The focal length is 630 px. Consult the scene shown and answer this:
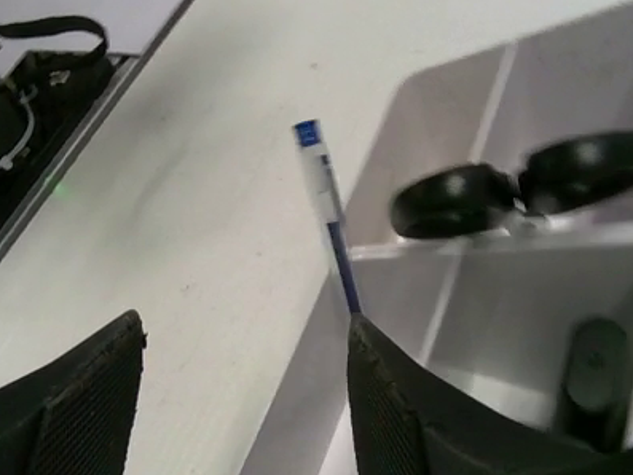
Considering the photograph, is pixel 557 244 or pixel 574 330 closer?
pixel 557 244

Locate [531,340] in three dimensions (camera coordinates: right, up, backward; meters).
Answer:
(0.071, -0.034, -0.213)

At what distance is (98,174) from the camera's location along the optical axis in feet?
1.299

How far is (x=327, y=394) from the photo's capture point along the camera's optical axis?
0.240 metres

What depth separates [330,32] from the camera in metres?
0.420

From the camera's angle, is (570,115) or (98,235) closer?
(570,115)

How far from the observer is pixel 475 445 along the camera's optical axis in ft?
0.250

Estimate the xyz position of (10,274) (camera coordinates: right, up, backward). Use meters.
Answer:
(-0.184, -0.022, -0.362)

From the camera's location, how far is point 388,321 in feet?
0.802

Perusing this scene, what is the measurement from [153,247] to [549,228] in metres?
0.232

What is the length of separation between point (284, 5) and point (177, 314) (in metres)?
0.253

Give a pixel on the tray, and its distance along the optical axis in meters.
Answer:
(302, 424), 0.224 meters

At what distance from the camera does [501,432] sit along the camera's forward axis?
0.081 metres

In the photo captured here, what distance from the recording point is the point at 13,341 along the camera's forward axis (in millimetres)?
331

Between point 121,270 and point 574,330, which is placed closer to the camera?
point 574,330

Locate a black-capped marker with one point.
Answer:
(592, 373)

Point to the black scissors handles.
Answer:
(525, 185)

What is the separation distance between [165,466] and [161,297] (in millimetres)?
90

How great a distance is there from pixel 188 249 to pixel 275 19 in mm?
197

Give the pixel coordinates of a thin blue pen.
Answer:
(326, 208)

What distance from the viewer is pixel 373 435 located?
10.8 cm
